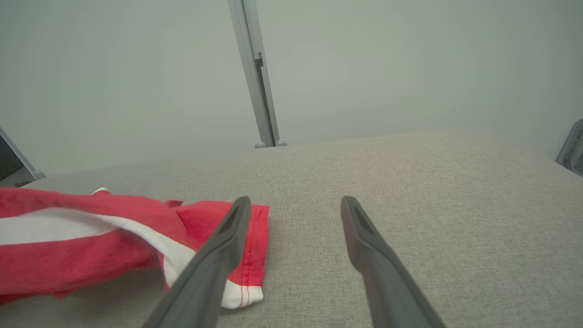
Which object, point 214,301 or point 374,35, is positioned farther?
point 374,35

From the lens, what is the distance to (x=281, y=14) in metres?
0.56

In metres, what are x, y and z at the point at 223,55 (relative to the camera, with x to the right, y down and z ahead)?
(-0.189, -0.358, 0.623)

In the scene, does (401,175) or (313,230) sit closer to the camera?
(313,230)

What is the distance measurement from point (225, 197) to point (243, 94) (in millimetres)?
488

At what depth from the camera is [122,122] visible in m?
0.76

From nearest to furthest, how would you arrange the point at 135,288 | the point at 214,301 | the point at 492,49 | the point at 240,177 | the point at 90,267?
the point at 214,301 < the point at 90,267 < the point at 135,288 < the point at 240,177 < the point at 492,49

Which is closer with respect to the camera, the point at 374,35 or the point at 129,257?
the point at 129,257

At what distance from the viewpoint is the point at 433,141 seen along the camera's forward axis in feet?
1.22

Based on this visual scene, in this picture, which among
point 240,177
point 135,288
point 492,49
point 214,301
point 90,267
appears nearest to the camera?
point 214,301

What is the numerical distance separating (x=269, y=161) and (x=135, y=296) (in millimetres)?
243

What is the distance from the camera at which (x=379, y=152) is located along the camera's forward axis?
35.7 cm

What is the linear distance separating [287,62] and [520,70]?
0.64 metres

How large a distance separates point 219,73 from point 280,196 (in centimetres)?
53.7

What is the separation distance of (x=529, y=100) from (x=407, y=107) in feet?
1.14

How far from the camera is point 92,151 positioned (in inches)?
32.57

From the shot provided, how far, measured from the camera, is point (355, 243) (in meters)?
0.08

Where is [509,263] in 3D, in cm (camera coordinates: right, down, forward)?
(17.6, 6.4, 17.4)

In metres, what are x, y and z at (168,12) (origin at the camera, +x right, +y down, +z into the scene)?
(-0.321, -0.448, 0.568)

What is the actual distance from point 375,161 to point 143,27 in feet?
2.32

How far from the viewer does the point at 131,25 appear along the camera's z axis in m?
0.59

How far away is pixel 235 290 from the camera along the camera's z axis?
6.80 inches

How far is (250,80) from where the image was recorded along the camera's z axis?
66.0 centimetres
